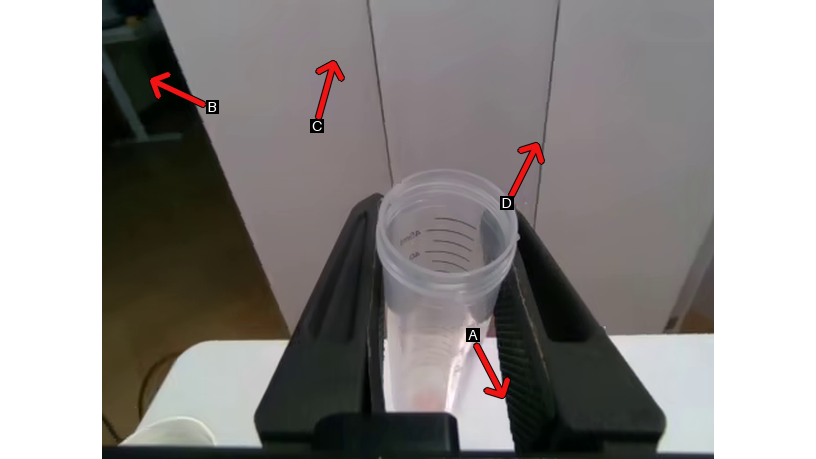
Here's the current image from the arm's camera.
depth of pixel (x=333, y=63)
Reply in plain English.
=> It's roughly 89.0 cm from the lens.
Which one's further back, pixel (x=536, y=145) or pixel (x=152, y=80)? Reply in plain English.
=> Probably pixel (x=152, y=80).
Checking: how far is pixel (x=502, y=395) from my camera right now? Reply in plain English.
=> Roughly 35.3 cm from the viewpoint.
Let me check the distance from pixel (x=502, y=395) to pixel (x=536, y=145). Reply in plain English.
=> They're about 82.4 cm apart.
